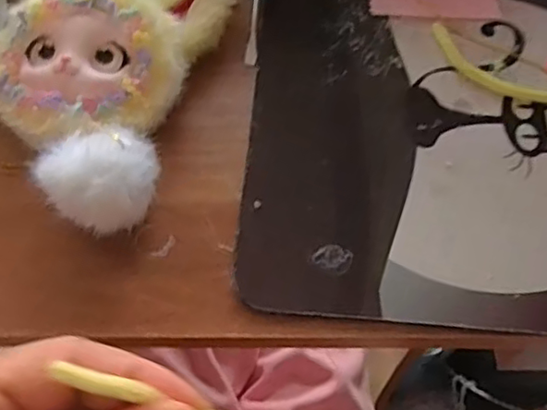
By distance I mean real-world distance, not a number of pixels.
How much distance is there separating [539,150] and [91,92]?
0.696 ft

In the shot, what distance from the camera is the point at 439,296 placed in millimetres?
265

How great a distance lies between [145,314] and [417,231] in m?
0.123

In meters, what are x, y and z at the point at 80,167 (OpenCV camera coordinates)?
(-0.078, -0.015, 0.250)

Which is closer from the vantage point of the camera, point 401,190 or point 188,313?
point 188,313

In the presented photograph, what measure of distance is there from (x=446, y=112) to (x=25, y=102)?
0.660 feet

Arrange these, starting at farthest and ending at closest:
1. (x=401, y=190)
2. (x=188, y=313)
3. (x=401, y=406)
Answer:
(x=401, y=406)
(x=401, y=190)
(x=188, y=313)

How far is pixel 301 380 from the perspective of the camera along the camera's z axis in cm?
45.2

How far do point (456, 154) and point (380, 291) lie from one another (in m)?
0.082

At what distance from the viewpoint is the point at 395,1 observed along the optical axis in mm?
351

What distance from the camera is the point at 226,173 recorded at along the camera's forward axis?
293mm

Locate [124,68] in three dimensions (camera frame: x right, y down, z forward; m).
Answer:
(-0.069, -0.063, 0.286)

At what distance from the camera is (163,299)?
0.867 ft

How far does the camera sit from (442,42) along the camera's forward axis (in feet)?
1.105

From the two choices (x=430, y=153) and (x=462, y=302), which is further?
(x=430, y=153)

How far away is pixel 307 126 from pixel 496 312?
0.121 meters

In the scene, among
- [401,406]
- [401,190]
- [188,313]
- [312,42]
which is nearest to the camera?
[188,313]

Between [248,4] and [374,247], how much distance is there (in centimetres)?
16.1

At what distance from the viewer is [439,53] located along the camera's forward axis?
1.093 feet

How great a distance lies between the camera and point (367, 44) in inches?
13.22

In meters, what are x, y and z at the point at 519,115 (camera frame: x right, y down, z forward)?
(0.123, -0.045, 0.313)

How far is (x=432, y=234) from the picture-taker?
11.03 inches

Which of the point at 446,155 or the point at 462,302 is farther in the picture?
the point at 446,155
